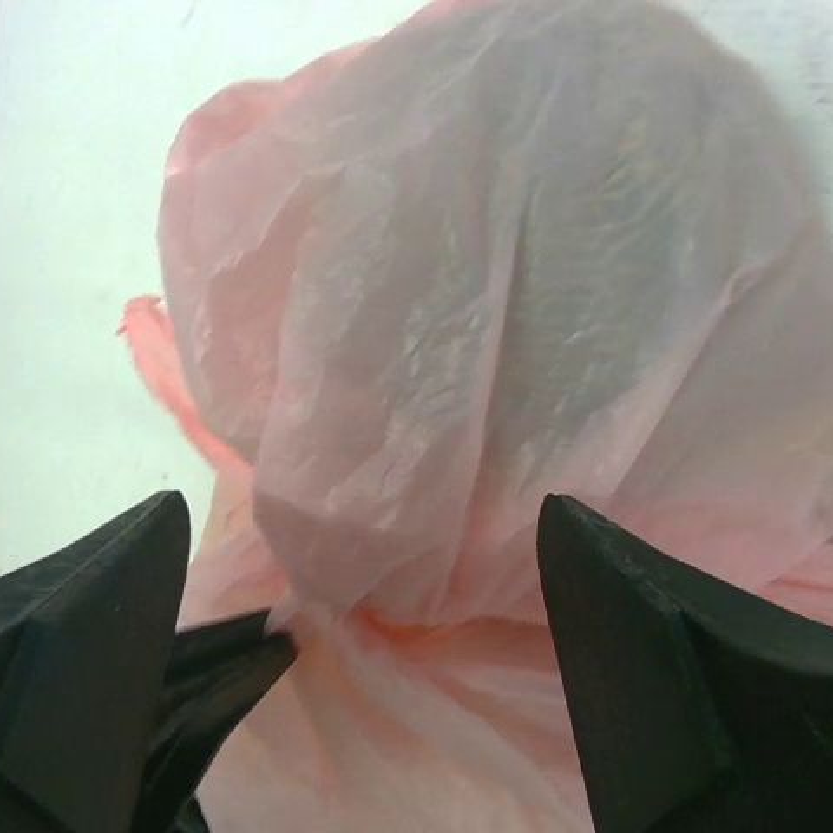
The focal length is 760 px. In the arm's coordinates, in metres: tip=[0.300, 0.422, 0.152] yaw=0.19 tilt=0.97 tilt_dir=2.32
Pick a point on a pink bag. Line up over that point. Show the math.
Pink bag: at (552, 120)
Where the gripper would land: (412, 493)
Offset right in the picture ≈ 0.015 m
Offset up in the picture ≈ 0.084 m
Picture right, in the arm's axes = (cos(yaw), sin(yaw)) = (cos(0.19), sin(0.19)) = (0.982, 0.189)
Picture up, in the arm's axes = (-sin(yaw), cos(yaw)) = (-0.189, 0.982)
Move = offset right * picture right + offset up * picture up = 0.015 * (0.982, 0.189) + 0.084 * (-0.189, 0.982) = (-0.001, 0.085) m
Target = tip + move = (0.300, 0.422) + (-0.001, 0.085) = (0.299, 0.507) m
Distance to move = sqrt((-0.001)^2 + 0.085^2) = 0.085 m
Lined up already (within 0.02 m)? 0.085 >= 0.02, so no
